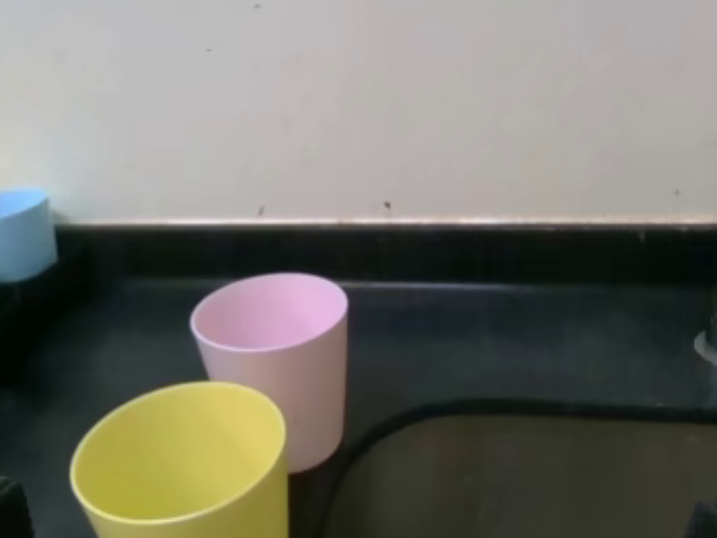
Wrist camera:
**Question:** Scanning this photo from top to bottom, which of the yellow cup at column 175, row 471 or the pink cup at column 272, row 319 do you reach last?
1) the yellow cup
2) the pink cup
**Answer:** 1) the yellow cup

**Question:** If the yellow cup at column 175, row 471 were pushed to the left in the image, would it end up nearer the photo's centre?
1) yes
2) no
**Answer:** 2) no

